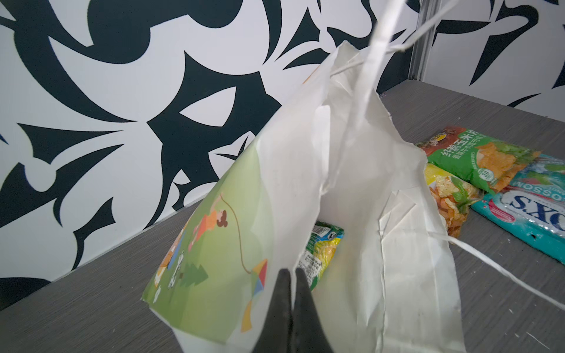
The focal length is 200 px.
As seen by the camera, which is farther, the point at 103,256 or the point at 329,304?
the point at 103,256

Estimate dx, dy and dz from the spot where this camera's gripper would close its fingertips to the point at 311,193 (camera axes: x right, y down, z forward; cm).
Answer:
(1.2, -3.9, 0.6)

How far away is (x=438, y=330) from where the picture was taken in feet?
0.444

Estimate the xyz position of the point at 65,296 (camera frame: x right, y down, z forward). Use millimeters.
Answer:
(-398, 211, 351)

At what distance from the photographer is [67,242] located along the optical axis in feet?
1.265

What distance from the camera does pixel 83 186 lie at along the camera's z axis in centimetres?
35.6

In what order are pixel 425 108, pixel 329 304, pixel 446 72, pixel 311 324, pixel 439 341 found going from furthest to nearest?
pixel 446 72 → pixel 425 108 → pixel 329 304 → pixel 439 341 → pixel 311 324

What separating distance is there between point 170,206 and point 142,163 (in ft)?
0.369

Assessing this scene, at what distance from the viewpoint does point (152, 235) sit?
1.318 ft

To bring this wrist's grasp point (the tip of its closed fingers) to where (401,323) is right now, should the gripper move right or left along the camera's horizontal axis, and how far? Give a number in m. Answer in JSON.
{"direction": "right", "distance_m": 0.086}

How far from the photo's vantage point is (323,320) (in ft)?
0.638

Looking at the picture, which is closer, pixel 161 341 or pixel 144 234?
pixel 161 341

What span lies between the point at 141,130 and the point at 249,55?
0.239 meters

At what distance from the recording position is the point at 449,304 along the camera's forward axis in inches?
5.48

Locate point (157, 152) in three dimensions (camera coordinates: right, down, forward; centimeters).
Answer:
(-26.0, -3.0, 38.9)

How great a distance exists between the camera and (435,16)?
0.514 metres

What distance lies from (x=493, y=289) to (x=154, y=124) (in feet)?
1.799

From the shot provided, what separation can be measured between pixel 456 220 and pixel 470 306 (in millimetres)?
93

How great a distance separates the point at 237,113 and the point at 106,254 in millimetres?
373

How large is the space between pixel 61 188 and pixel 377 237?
19.86 inches

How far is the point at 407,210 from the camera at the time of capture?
0.183 m

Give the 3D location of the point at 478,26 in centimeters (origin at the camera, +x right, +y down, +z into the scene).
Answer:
(44.1, -31.2, 46.1)

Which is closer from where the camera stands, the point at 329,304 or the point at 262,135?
the point at 262,135

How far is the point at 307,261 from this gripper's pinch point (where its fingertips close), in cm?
14.1

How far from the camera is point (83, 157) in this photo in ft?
1.104

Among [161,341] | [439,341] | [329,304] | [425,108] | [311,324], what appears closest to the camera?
[311,324]

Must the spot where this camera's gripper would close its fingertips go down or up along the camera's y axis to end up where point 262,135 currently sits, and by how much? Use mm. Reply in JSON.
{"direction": "up", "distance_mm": 72}
